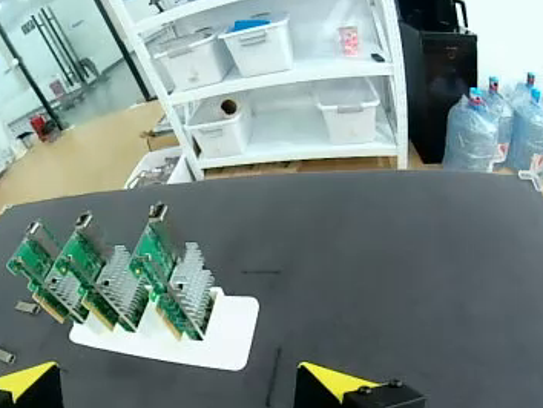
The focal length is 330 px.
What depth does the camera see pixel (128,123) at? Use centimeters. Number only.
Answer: 287.7
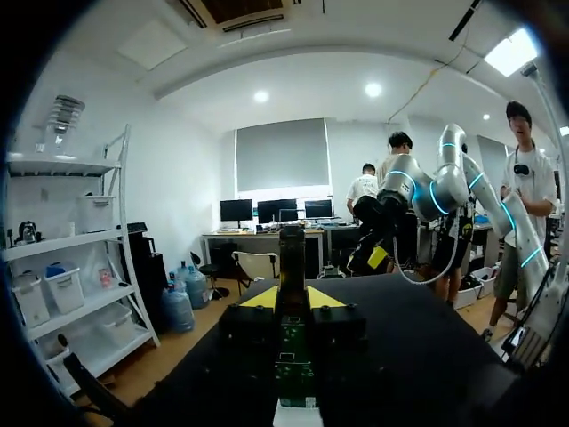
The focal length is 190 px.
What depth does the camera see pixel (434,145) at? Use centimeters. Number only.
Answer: 243.6
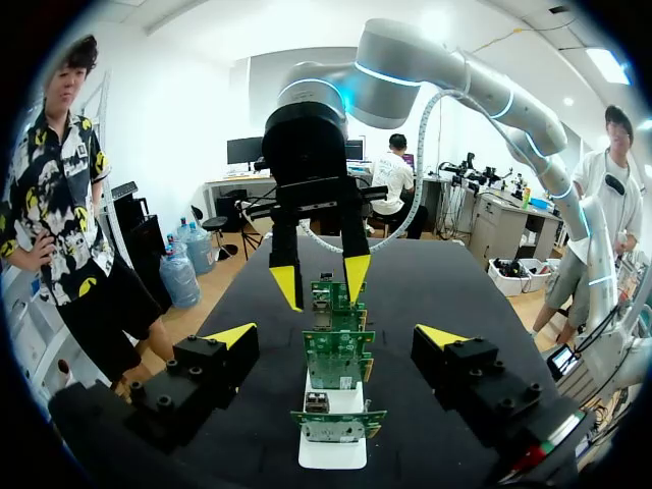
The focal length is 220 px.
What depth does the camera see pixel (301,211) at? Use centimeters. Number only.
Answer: 19.6
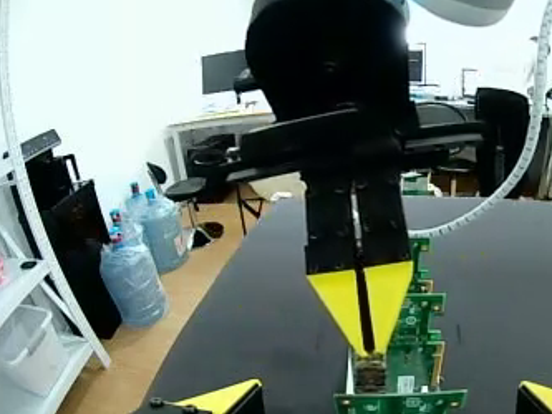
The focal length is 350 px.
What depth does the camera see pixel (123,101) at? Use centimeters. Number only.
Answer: 219.8
